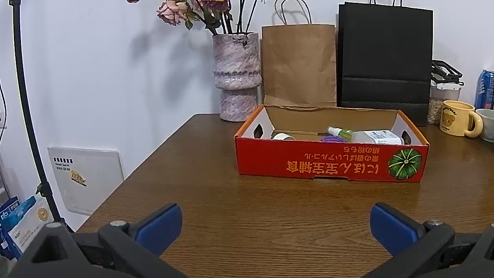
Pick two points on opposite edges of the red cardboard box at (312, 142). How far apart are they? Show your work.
Actual size ≈ 32.7 cm
Edge pixels: (234, 139), (429, 147)
Size in pixels = √((429 − 234)² + (147 − 139)²) = 195 px
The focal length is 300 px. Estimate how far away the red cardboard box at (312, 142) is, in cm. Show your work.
Depth = focal length × actual size / size in pixels = 300 × 32.7 / 195 = 50.3 cm
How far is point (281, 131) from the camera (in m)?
0.716
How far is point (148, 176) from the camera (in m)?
0.511
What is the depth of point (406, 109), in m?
0.761
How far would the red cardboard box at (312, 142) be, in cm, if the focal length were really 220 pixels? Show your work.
Depth = focal length × actual size / size in pixels = 220 × 32.7 / 195 = 36.9 cm
